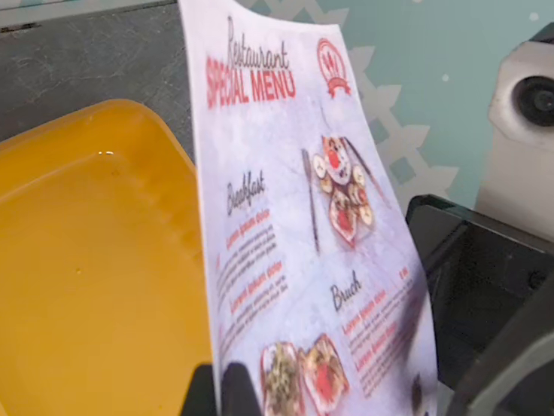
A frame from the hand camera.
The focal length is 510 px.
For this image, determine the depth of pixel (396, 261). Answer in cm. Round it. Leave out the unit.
17

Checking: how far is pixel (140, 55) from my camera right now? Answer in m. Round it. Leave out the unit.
0.61

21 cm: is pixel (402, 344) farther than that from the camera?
no

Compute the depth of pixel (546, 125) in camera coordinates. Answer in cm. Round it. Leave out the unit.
20

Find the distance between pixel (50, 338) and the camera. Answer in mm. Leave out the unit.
424

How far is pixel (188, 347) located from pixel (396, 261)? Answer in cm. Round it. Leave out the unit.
37

